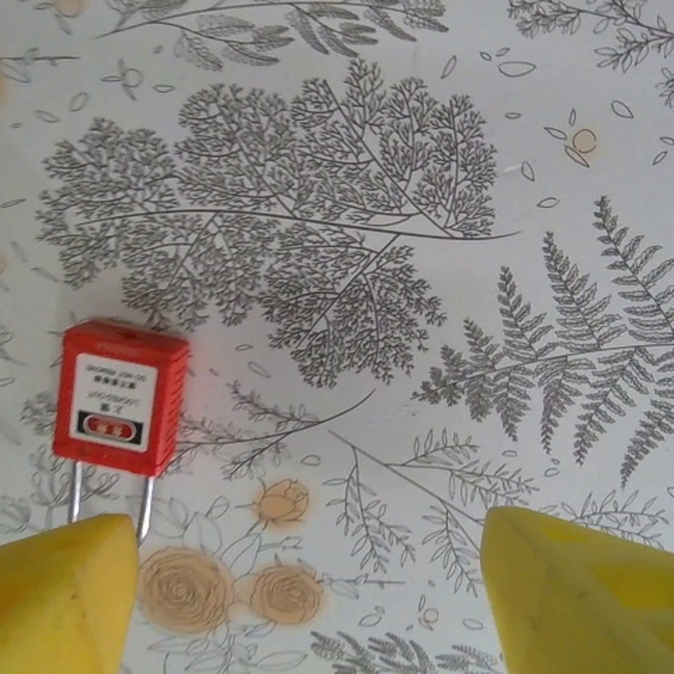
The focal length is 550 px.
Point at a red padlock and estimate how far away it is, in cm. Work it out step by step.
Location: (121, 371)
Opposite edges: (57, 419), (176, 438)
Size in the image = sqrt((176 - 57)**2 + (438 - 419)**2) = 121 px
Real size ~ 4.0 cm
Distance = focal length * real size / size in the image = 550 * 4.0 / 121 = 18.2 cm
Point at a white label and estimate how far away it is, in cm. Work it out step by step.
Location: (113, 407)
Opposite edges: (73, 397), (151, 408)
Size in the image = sqrt((151 - 73)**2 + (408 - 397)**2) = 79 px
Real size ~ 2.7 cm
Distance = focal length * real size / size in the image = 550 * 2.7 / 79 = 18.8 cm
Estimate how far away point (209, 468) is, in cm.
20.5
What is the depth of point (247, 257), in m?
0.19
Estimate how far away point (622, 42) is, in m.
0.17
